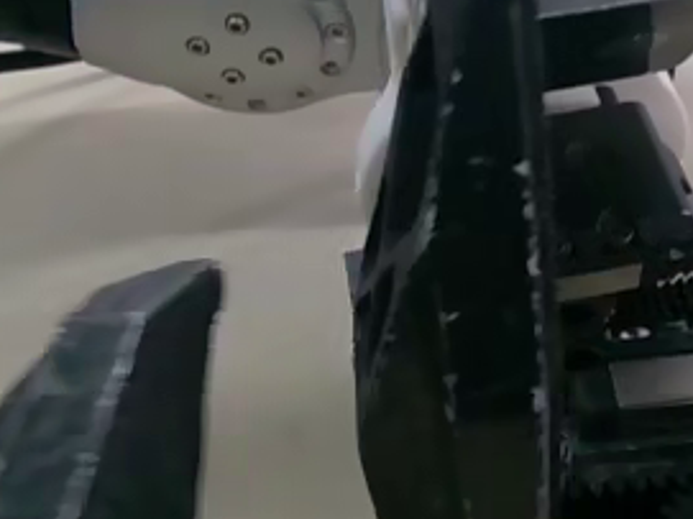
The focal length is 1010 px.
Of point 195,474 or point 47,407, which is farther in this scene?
point 195,474

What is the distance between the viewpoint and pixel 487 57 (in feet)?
0.236

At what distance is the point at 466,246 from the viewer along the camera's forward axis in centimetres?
7.5

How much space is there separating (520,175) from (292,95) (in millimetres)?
168

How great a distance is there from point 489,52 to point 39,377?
0.133ft

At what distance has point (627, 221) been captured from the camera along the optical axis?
13.2 centimetres

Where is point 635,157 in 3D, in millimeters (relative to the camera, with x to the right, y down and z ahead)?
(41, -14, 138)

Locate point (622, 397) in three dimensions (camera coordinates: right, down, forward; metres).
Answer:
(0.033, 0.017, 0.120)

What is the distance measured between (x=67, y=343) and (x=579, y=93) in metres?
0.089

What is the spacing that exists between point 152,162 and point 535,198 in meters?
0.225

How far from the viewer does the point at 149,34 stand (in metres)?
0.222

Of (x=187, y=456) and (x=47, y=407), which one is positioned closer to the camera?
(x=47, y=407)

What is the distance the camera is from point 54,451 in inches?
2.66

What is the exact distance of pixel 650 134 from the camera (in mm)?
140

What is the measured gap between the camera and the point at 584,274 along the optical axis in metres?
0.130

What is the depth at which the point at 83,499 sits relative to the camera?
64mm

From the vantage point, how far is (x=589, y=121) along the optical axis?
0.464 ft

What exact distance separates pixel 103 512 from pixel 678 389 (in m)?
0.077

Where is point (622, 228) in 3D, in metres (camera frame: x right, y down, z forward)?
(0.037, -0.004, 0.132)
